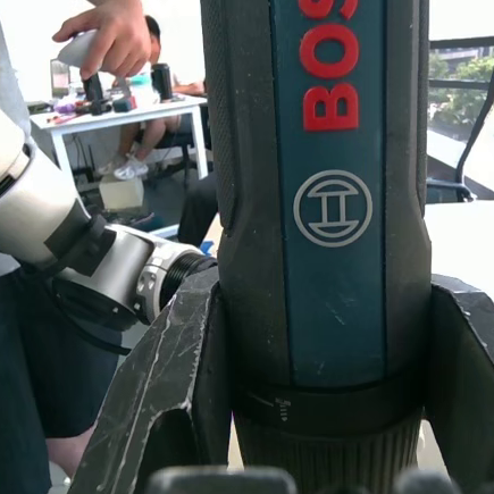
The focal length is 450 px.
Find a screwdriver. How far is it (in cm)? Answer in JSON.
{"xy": [318, 189], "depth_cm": 6.6}
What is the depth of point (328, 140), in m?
0.07
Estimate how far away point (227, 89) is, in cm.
6.5
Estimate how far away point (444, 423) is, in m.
0.08
